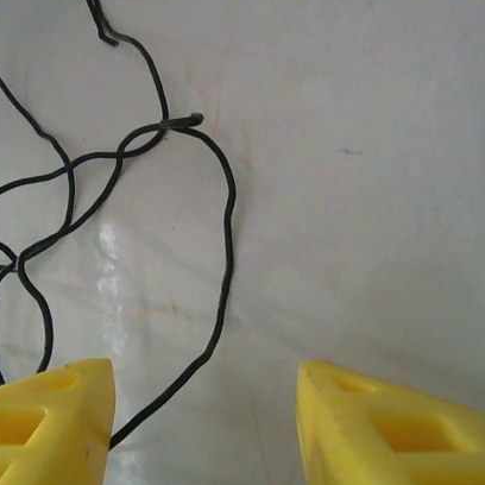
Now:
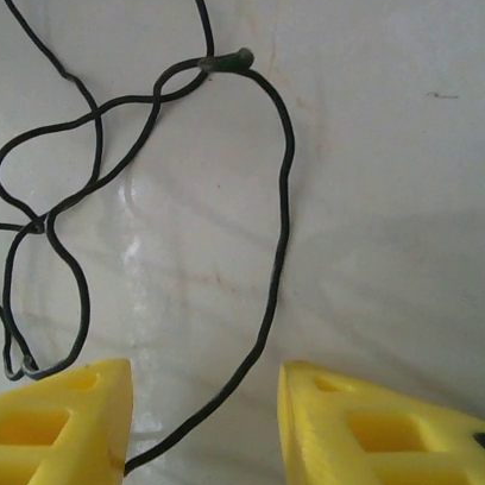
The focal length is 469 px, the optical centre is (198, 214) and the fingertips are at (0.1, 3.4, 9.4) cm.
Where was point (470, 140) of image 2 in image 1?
[373, 187]
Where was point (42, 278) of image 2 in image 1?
[19, 313]
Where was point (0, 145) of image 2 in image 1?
out of view
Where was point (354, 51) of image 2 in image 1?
[283, 116]
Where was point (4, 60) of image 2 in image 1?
out of view
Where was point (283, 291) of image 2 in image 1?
[230, 315]
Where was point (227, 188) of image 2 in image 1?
[181, 230]
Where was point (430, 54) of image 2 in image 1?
[341, 119]
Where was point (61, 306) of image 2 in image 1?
[35, 338]
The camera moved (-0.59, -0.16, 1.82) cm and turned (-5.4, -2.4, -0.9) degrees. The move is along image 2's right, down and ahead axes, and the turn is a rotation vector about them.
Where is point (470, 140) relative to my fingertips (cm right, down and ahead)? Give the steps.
Same point in image 1: (373, 187)
Lens distortion: small
Corrected for the turn = (373, 187) rotated by (5.4, 2.4, 0.9) degrees = (398, 144)
Shift in x = 398 - 470 = -72 px
Pixels from centre = 398 - 198 = 200 px
Depth = (focal length * move right - pixels from centre * move ahead) / shift = (469 * (-0.59) - 200 * 1.82) / (-72) = (-276.71 - 364) / (-72) = -640.71 / (-72) = 8.9 cm
Right of the camera = (x - centre x) * depth / focal length = (470 - 198) * 8.9 / 469 = 5.2 cm
Down from the camera = (y - centre y) * depth / focal length = (140 - 214) * 8.9 / 469 = -1.4 cm
Offset = (right, down, depth) - fingertips = (5.2, -1.4, 8.9) - (0.1, 3.4, 9.4) = (5.1, -4.8, -0.5) cm
Between the fingers? no
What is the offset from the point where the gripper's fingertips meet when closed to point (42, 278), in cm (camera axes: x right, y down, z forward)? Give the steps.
Same point in image 1: (19, 313)
Lens distortion: small
Corrected for the turn = (19, 313) rotated by (5.4, 2.4, 0.9) degrees = (42, 264)
Shift in y = 264 - 278 = -14 px
Pixels from centre = 264 - 214 = 50 px
Depth = (focal length * move down - pixels from centre * move ahead) / shift = (469 * (-0.16) - 50 * 1.82) / (-14) = (-75.04 - 91) / (-14) = -166.04 / (-14) = 11.9 cm
Right of the camera = (x - centre x) * depth / focal length = (42 - 198) * 11.9 / 469 = -4.0 cm
Down from the camera = (y - centre y) * depth / focal length = (278 - 214) * 11.9 / 469 = 1.6 cm
Offset = (right, down, depth) - fingertips = (-4.0, 1.6, 11.9) - (0.1, 3.4, 9.4) = (-4.1, -1.8, 2.5) cm
Between the fingers? no
